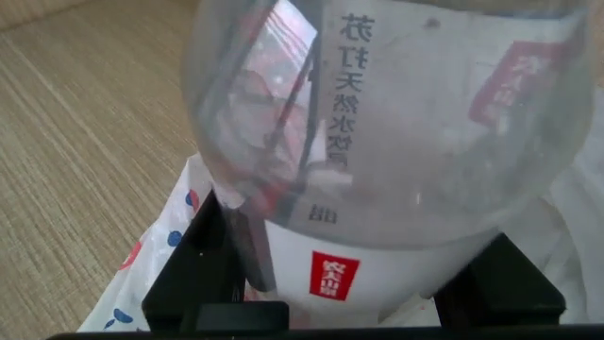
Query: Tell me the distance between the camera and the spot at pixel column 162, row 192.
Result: 210 mm
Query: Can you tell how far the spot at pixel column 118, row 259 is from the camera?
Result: 184 mm
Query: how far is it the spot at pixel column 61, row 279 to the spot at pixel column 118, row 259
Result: 30 mm
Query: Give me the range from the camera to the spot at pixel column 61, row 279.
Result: 175 mm
